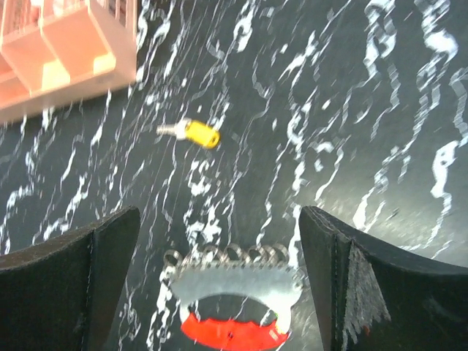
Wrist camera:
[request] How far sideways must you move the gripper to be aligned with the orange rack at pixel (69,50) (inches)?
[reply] left 8.6 inches
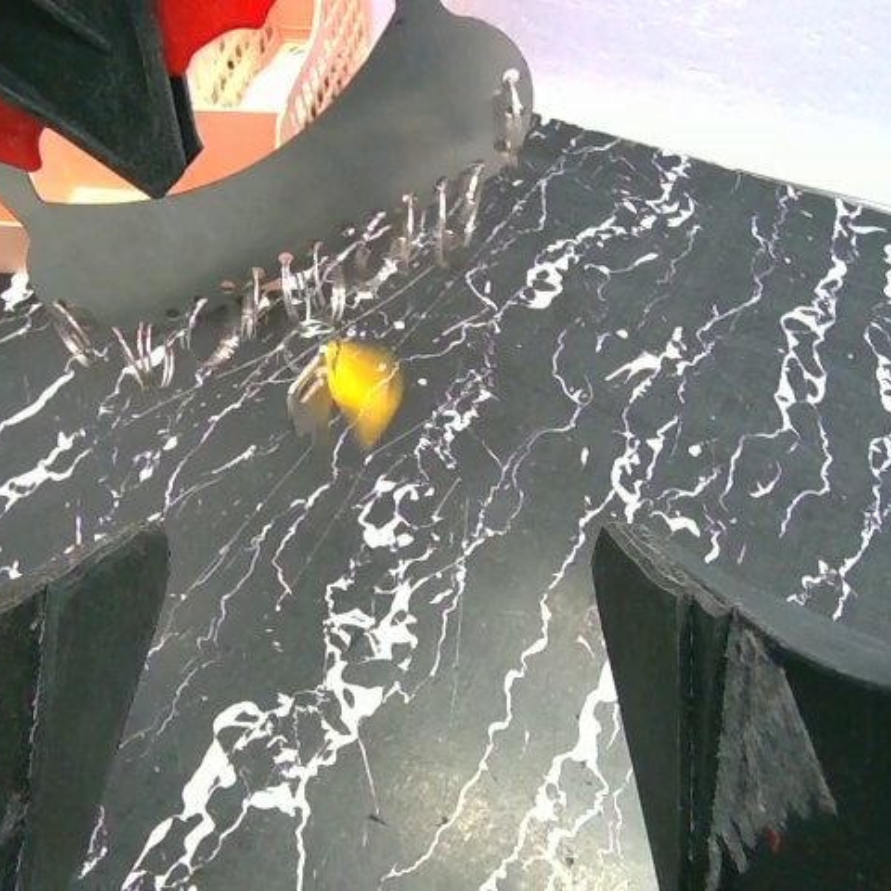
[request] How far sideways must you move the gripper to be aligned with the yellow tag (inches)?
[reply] left 0.8 inches
